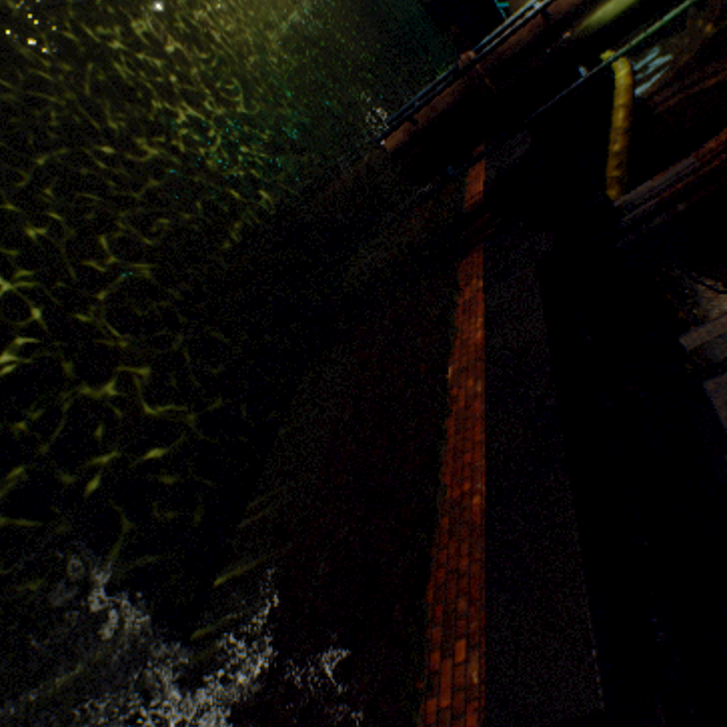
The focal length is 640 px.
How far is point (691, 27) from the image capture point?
1420 cm

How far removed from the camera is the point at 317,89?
806 inches

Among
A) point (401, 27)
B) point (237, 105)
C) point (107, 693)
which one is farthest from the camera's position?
point (401, 27)

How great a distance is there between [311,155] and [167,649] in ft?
44.5

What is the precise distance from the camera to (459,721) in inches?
151

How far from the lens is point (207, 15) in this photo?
55.0 ft

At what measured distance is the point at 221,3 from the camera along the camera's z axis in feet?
58.4

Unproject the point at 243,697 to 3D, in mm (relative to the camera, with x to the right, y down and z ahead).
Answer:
(-954, 2594, 5370)

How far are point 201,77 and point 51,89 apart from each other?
518cm

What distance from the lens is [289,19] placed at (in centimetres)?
1927

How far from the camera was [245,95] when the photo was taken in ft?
52.4

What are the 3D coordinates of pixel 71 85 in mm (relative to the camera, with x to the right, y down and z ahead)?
(-5217, -5002, 10927)

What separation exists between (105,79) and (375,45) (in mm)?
13124

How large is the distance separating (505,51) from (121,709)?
8.53 metres

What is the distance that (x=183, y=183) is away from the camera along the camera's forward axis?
12.1 meters

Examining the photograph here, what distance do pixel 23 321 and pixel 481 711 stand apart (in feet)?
22.8

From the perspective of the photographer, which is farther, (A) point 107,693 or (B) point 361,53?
(B) point 361,53

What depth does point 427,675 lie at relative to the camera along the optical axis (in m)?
4.22

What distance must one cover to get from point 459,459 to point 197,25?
1485 centimetres

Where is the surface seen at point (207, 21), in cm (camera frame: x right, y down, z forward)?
(-430, -945, 1665)

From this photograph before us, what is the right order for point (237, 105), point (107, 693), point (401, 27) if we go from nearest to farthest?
point (107, 693), point (237, 105), point (401, 27)
